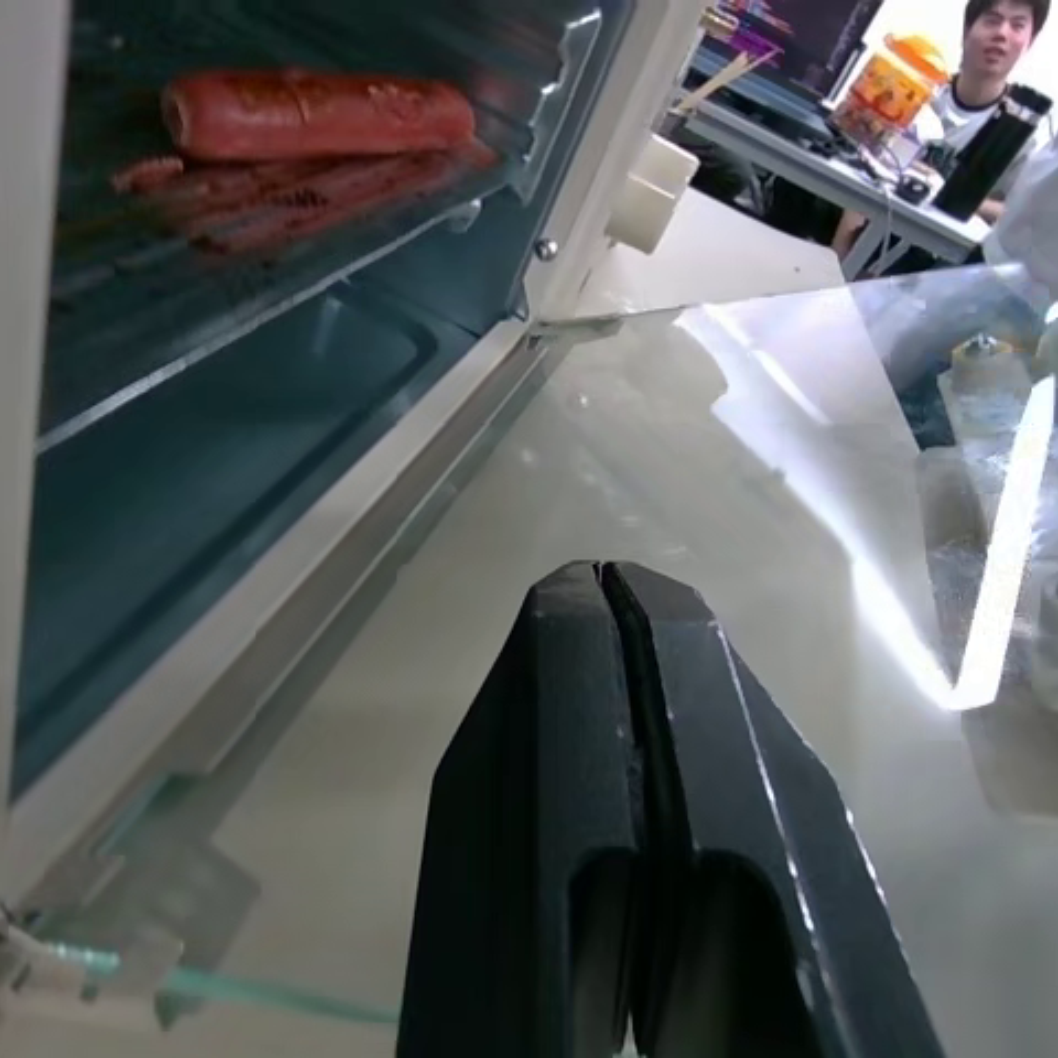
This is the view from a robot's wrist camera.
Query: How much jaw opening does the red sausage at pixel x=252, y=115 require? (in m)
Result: 0.024 m
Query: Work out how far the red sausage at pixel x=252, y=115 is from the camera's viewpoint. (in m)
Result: 0.216 m
